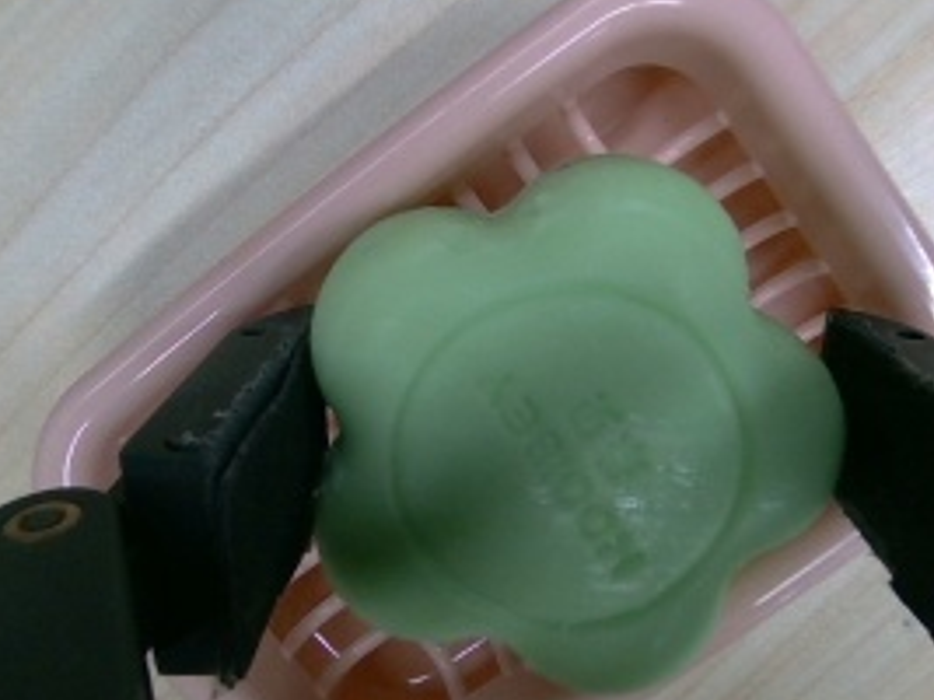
Turn this picture through a half turn: is the pink slatted dish near (180, 341) then on the left or right of it?
Answer:
Right
If a hand at the photo's centre retreats from the pink slatted dish near (180, 341), does it go right or left?
Answer:
Right
